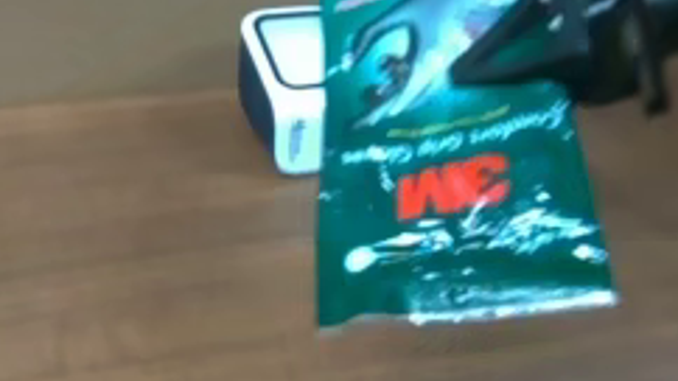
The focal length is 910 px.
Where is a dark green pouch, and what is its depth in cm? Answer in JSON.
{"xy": [458, 211], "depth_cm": 44.6}
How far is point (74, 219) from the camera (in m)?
0.646
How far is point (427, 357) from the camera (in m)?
0.560
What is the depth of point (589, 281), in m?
0.409
